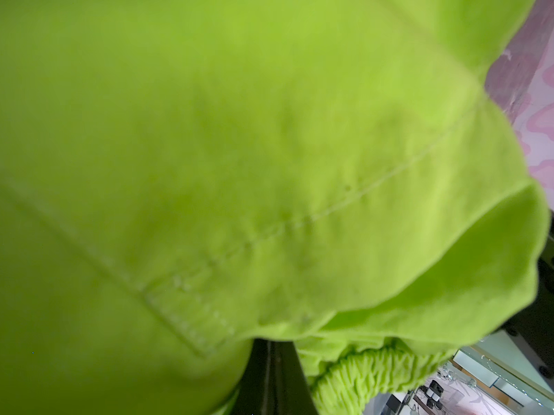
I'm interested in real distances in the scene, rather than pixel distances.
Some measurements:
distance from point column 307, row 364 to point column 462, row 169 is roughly 2.7 inches
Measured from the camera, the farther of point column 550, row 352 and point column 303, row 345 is point column 550, row 352.
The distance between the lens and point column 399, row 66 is 2.2 inches.
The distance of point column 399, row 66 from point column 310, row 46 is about 0.9 inches.
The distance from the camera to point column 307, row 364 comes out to 2.9 inches.
